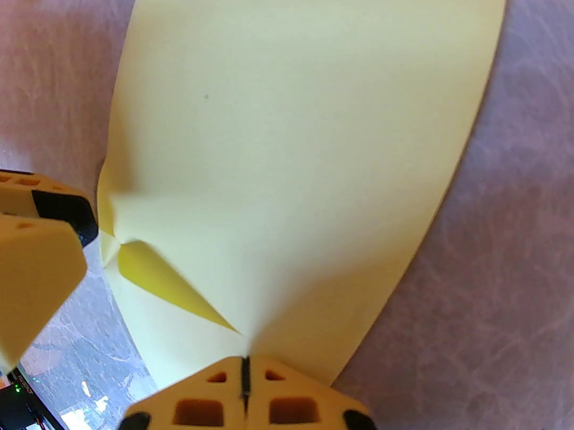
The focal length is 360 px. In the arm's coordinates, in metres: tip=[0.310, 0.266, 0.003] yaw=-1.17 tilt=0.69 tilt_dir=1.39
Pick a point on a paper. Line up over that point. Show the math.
Paper: at (301, 84)
Where the gripper would land: (251, 357)
Gap right in the image ≈ 0.014 m
Gap up in the image ≈ 0.071 m
Image right, in the arm's axes = (cos(yaw), sin(yaw)) = (cos(-1.17), sin(-1.17)) = (0.390, -0.921)
Image up, in the arm's axes = (-sin(yaw), cos(yaw)) = (0.921, 0.390)
Move = gap right · image right + gap up · image up = 0.014 · (0.390, -0.921) + 0.071 · (0.921, 0.390) = (0.071, 0.015) m
Target = tip + move = (0.310, 0.266) + (0.071, 0.015) = (0.381, 0.281) m
Length of the move = √(0.071² + 0.015²) = 0.073 m
Already lined up (within 0.02 m)? 0.073 ≥ 0.02, so no
